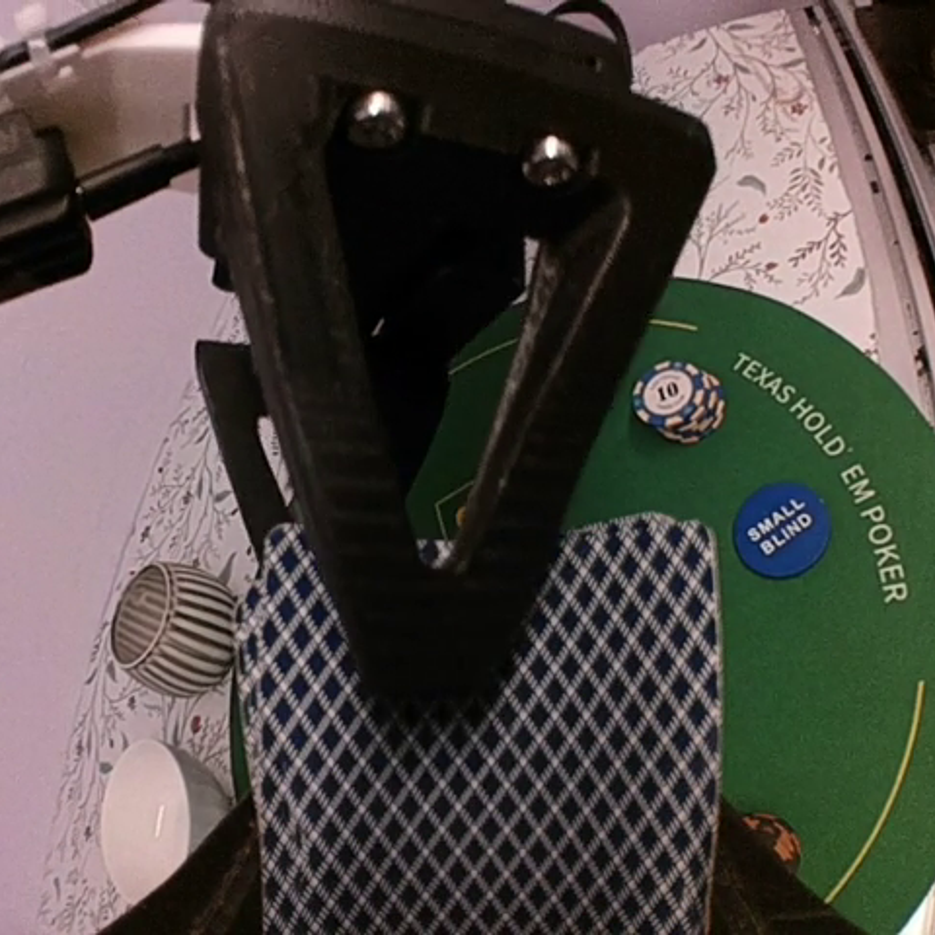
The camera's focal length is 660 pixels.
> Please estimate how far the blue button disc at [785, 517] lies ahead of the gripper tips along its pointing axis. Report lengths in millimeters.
About 193 millimeters
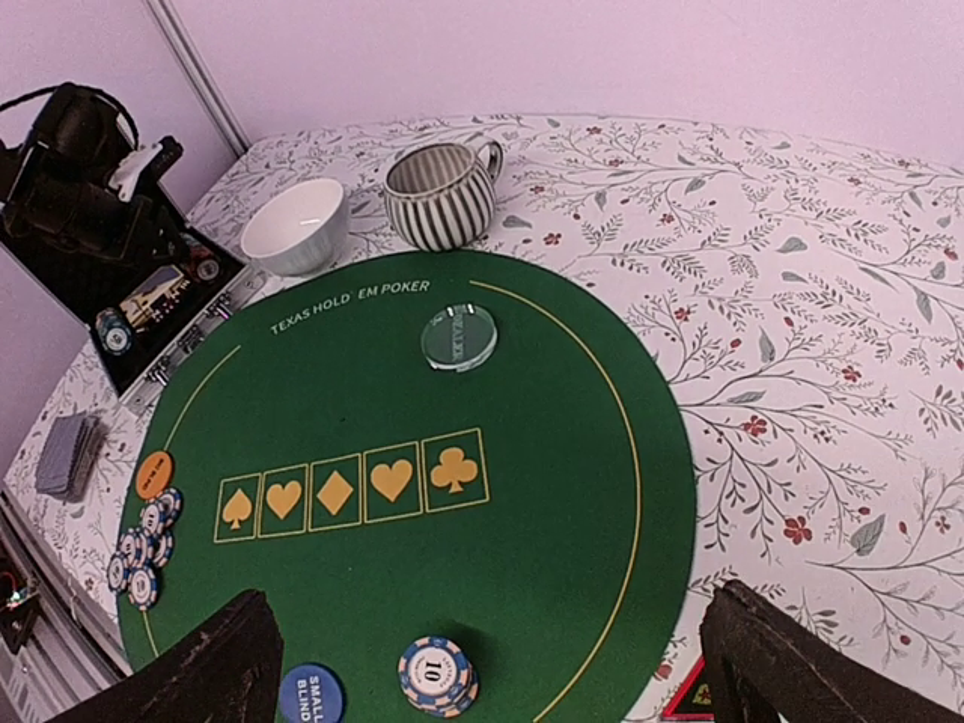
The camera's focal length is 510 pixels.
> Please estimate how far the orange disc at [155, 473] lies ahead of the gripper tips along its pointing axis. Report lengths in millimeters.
About 255 millimeters
